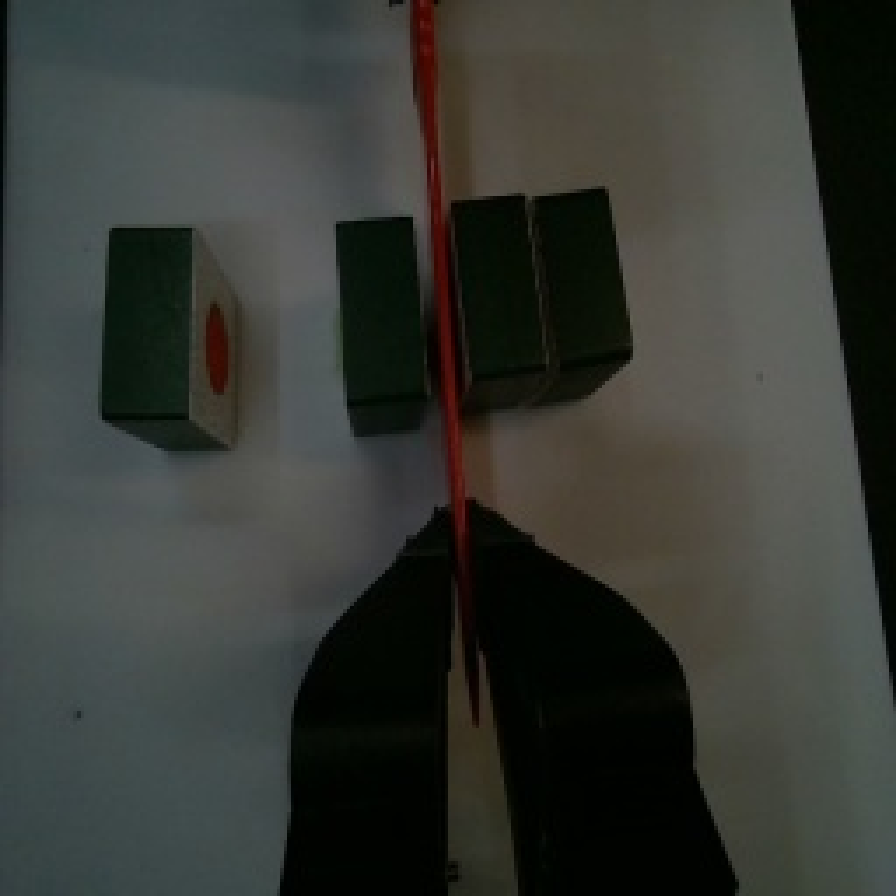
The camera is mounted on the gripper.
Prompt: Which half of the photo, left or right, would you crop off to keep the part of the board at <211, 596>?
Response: Right.

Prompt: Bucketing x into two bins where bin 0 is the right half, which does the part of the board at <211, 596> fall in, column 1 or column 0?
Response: Column 1.

